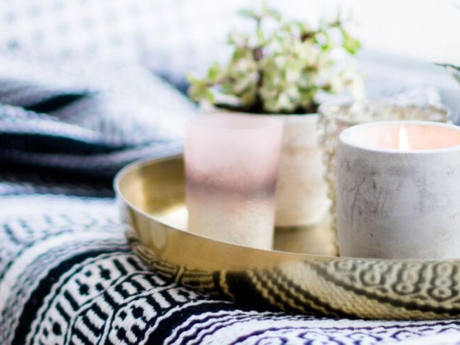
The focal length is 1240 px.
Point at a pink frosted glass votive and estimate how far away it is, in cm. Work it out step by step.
Location: (232, 177)
Endpoints: (230, 115), (237, 243)
Apparent size = sqrt((237 - 230)**2 + (243 - 115)**2) = 128 px
Actual size ~ 7.7 cm
Depth = focal length * actual size / apparent size = 1240 * 7.7 / 128 = 74.6 cm
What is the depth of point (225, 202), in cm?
74.7
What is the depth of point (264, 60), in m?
0.84
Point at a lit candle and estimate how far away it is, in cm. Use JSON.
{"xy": [411, 190], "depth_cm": 65.1}
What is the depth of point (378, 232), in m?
0.66
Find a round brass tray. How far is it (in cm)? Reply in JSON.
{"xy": [380, 278], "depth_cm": 64.4}
